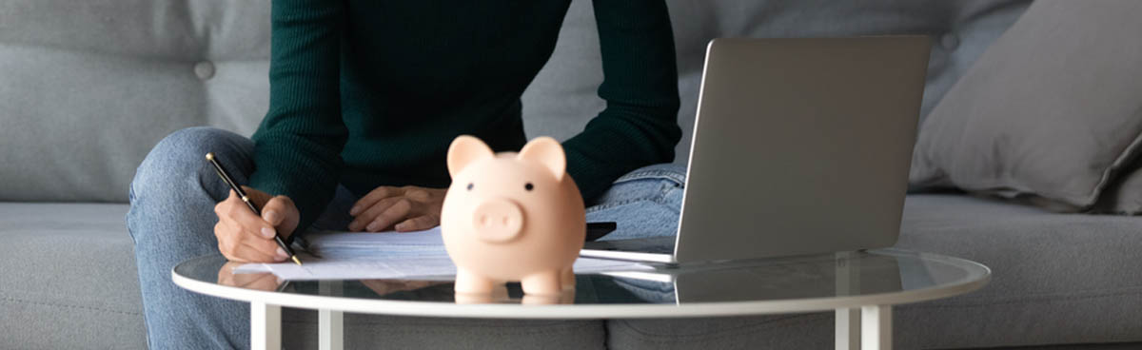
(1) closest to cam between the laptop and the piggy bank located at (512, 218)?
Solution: The piggy bank
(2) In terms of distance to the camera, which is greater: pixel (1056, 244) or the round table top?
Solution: Pixel (1056, 244)
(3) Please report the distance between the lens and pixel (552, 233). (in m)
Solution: 1.4 m
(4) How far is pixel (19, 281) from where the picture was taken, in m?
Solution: 2.1 m
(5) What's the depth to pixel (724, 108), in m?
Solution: 1.6 m
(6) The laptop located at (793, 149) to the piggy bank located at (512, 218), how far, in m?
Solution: 0.4 m
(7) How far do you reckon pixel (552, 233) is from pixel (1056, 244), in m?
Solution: 1.0 m
